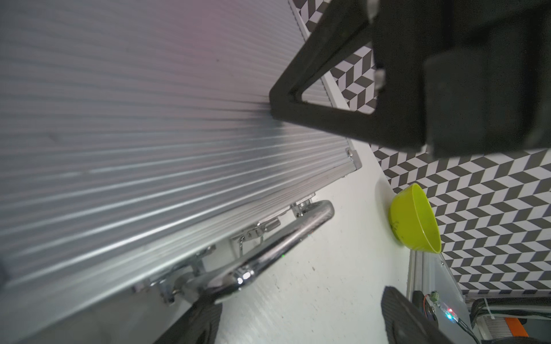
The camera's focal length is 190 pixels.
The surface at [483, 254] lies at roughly fifty-one centimetres from the camera.
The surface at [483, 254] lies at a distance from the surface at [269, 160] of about seventy centimetres.
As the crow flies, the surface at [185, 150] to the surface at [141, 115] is two centimetres.
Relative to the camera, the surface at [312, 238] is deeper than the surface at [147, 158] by thirteen centimetres.
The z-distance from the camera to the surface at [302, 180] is twelve centimetres.
